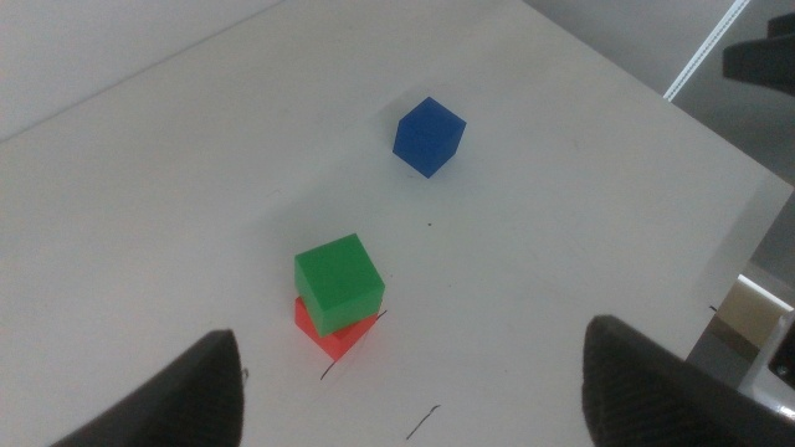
Query: Is the blue cube at x=431, y=126 more than 4 in in width?
Result: no
Query: So how far away from us is the blue cube at x=431, y=126 in this picture? Give it in inches. Digits only.
Result: 23.0
Query: What's the spatial distance between the green cube at x=340, y=286 and the blue cube at x=431, y=126? Give it in inches. Digits only.
Result: 9.5
